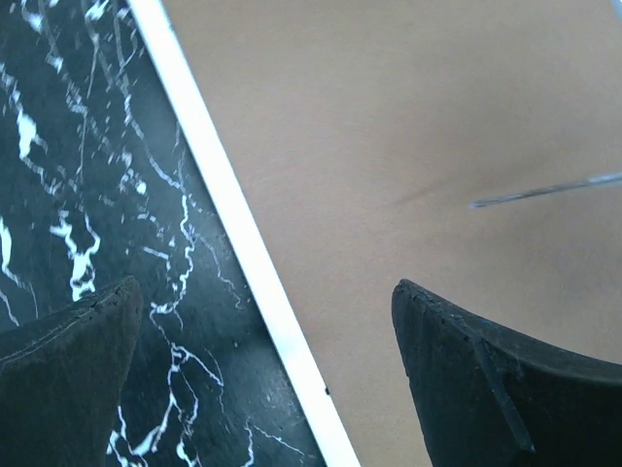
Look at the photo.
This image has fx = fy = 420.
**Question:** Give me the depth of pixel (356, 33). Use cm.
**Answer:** About 29.1 cm

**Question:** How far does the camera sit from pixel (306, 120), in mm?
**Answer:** About 277 mm

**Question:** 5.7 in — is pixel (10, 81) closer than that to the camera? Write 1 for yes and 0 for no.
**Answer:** 0

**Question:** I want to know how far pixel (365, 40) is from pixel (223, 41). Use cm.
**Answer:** About 9.7 cm

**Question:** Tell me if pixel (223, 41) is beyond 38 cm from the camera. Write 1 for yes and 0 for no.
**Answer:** 0

